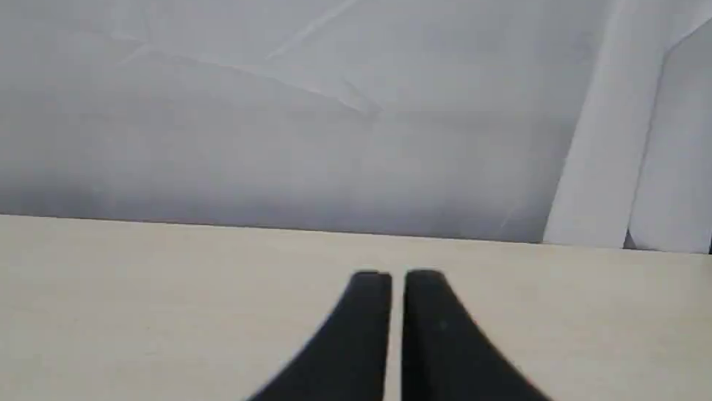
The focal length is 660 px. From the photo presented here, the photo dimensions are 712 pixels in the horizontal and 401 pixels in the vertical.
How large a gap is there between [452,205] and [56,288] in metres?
0.412

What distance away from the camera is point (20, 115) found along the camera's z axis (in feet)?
2.298

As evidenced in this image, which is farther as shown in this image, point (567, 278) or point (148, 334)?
point (567, 278)

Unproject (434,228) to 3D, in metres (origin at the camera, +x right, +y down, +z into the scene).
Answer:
(0.092, 0.033, 0.766)

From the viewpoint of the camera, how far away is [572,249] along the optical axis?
73.4cm

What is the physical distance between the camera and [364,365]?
8.3 cm

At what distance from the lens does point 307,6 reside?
0.659m

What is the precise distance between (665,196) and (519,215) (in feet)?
0.525

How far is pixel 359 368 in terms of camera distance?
82 mm

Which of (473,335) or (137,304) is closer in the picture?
(473,335)

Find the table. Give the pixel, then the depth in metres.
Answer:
(135,307), 0.564 metres

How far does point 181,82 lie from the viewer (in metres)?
0.690

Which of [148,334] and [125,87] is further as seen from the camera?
[125,87]

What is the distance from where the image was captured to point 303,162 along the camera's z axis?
28.67 inches

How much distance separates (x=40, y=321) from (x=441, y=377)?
1.737 feet

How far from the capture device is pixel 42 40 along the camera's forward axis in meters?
0.669

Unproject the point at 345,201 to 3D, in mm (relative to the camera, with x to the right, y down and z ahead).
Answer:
(-12, 2, 749)

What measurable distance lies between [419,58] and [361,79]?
0.066 metres
